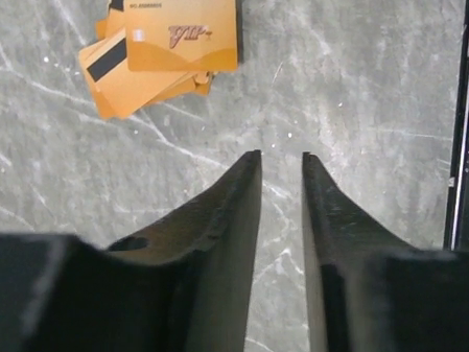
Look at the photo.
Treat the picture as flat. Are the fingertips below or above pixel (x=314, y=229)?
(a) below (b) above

b

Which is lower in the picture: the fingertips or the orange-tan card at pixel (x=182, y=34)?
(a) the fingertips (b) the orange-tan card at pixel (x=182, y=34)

a

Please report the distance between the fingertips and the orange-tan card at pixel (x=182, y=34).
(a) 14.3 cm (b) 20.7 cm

b

